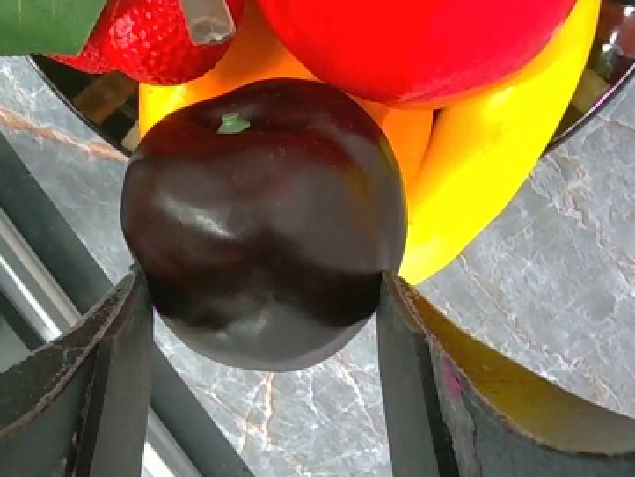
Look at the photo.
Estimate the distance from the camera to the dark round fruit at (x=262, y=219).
12.9 cm

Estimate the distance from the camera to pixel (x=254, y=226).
12.9 cm

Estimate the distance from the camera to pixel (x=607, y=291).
28.7 cm

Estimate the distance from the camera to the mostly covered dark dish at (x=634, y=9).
20.5 cm

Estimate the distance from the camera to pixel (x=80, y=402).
8.4 cm

